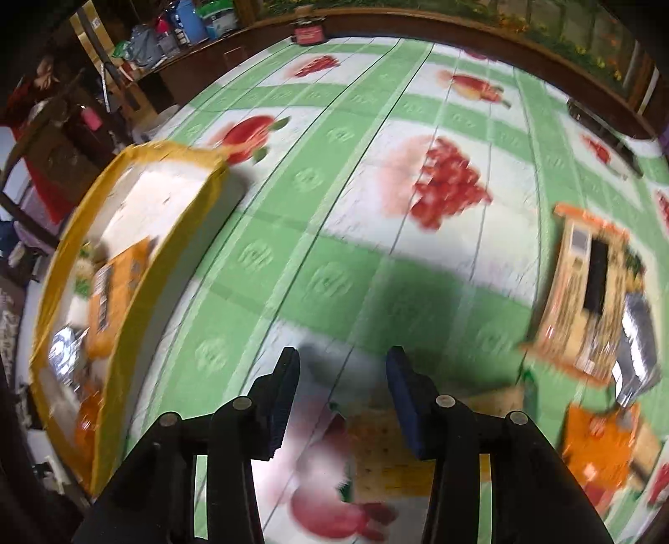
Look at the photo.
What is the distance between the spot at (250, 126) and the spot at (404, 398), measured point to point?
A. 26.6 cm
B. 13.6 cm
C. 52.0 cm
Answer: A.
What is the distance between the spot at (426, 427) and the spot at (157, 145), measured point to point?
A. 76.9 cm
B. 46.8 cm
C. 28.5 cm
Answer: C.
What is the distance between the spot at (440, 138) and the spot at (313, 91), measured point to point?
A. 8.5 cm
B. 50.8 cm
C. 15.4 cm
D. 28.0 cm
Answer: C.
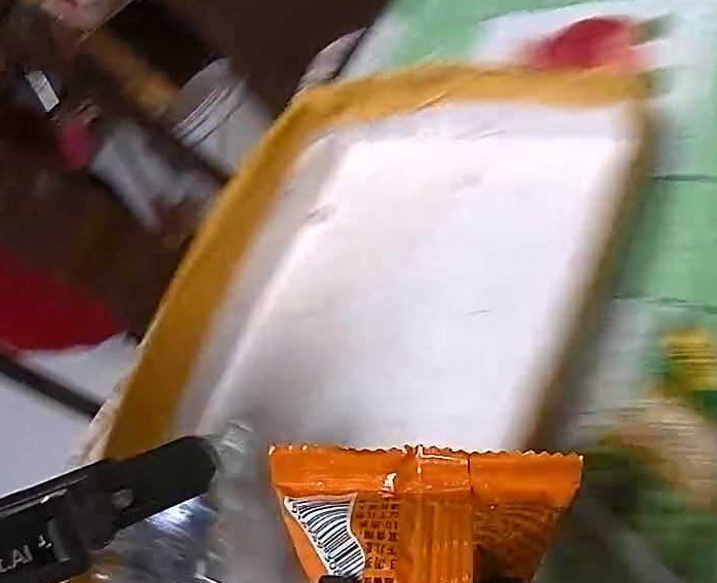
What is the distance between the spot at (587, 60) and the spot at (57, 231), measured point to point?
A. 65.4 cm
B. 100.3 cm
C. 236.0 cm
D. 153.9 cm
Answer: A.
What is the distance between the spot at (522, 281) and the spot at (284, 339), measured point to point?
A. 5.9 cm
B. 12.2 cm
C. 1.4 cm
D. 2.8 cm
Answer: B.
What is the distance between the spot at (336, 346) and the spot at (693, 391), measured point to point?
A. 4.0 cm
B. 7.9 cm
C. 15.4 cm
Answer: C.
